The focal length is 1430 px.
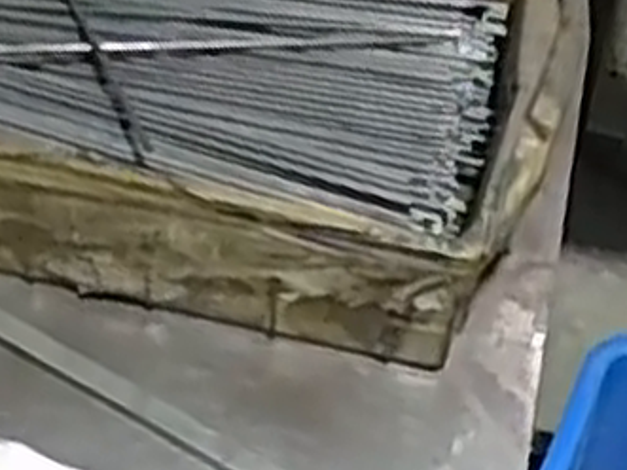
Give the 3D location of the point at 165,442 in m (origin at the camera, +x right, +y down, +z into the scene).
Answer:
(-0.051, 0.072, 0.500)

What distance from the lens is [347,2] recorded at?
0.576 meters

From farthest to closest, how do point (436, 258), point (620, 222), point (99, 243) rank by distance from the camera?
point (620, 222), point (99, 243), point (436, 258)

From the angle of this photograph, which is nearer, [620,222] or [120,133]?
[120,133]

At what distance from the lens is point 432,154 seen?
1.725 feet

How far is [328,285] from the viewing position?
50.0 cm

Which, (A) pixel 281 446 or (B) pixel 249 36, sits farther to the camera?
(B) pixel 249 36

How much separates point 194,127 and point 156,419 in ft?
0.348

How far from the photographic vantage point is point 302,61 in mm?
550

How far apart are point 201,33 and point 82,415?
0.156 meters

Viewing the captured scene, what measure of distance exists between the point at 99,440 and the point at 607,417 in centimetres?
66.3

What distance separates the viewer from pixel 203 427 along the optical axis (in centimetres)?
50.0

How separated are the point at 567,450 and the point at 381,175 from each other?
0.652 metres

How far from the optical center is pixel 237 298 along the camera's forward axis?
20.56 inches

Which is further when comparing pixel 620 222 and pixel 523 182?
pixel 620 222

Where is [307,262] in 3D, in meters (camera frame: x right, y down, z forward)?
(-0.002, 0.009, 0.491)

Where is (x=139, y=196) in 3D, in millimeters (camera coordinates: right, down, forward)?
(-59, -13, 485)

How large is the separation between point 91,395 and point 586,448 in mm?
676

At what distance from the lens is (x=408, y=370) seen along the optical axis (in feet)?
1.724

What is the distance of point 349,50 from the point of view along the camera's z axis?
555mm

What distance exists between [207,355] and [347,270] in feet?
0.239

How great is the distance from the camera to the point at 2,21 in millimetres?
561

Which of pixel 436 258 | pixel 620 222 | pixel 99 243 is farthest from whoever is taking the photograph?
pixel 620 222
